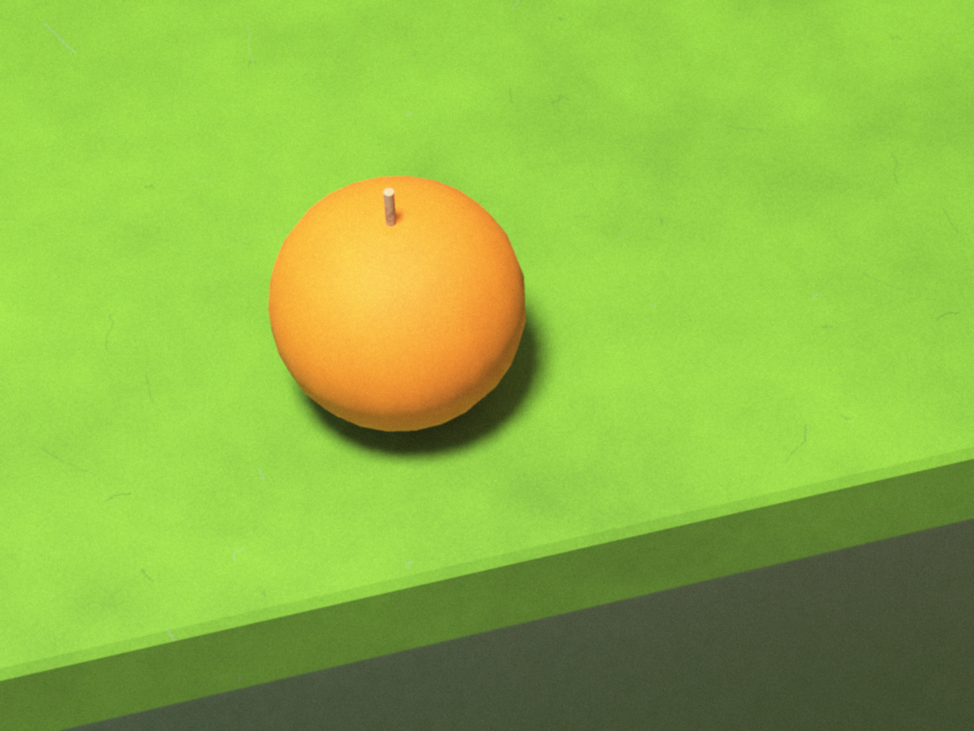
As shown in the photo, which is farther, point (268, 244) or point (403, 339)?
point (268, 244)

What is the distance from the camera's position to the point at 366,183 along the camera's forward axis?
54.5 cm

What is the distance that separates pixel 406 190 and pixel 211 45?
0.136m

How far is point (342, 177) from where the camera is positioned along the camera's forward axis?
619 mm

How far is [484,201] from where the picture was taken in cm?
61.2

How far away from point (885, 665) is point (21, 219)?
2.452 ft

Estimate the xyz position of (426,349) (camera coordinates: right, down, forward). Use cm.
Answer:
(-1.4, -0.4, 52.6)

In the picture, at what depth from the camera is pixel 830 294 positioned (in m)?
0.589

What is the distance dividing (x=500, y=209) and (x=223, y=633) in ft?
0.470

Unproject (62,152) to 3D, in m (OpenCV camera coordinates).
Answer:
(-0.115, -0.058, 0.627)

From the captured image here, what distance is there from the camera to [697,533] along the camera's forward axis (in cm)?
55.1

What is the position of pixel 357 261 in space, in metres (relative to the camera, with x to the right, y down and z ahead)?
(-0.029, -0.024, 0.526)

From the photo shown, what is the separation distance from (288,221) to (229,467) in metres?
0.081

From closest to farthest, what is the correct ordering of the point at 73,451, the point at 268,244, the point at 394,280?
the point at 394,280, the point at 73,451, the point at 268,244

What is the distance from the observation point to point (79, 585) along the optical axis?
538 mm

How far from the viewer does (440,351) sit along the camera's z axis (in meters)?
0.527

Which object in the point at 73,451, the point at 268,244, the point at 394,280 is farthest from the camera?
the point at 268,244

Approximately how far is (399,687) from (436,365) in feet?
2.428

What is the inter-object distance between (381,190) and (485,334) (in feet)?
0.138

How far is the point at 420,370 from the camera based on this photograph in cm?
52.8

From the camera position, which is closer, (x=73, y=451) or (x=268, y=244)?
(x=73, y=451)

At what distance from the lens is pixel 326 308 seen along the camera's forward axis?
527 millimetres

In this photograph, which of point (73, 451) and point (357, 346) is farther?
point (73, 451)
